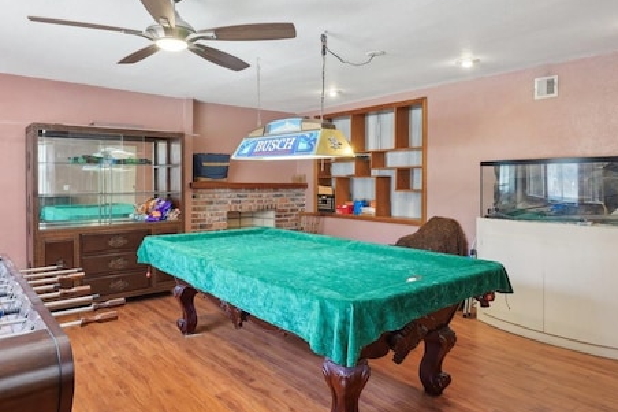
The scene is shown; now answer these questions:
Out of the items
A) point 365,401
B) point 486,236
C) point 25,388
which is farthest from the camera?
point 486,236

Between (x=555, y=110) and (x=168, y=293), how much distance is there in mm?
4298

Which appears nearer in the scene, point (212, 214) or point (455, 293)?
point (455, 293)

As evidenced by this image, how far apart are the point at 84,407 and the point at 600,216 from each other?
3.85 m

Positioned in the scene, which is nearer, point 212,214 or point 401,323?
point 401,323

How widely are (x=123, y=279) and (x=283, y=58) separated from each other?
2.80 m

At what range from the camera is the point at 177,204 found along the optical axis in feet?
15.7

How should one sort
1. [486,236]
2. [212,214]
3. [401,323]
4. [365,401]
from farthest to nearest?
[212,214], [486,236], [365,401], [401,323]

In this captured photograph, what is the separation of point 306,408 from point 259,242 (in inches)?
54.6

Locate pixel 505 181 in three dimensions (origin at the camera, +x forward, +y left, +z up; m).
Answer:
(3.87, -1.77, 0.24)

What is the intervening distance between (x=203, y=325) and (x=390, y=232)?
2480 mm

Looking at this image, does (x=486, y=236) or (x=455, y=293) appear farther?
(x=486, y=236)

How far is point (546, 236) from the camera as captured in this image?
346 cm

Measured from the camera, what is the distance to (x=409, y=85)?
14.8 ft

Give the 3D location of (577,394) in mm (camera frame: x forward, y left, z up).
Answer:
(2681, -1604, -1121)

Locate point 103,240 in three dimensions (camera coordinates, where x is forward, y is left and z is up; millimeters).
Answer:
(4147, 2112, -344)

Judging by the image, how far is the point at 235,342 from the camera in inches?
132

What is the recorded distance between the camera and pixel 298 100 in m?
5.42

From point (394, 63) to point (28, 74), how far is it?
3554 millimetres

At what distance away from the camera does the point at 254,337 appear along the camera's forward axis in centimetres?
348

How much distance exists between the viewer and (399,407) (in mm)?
2506

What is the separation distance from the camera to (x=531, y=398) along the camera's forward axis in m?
2.62

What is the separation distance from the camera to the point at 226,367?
9.64ft
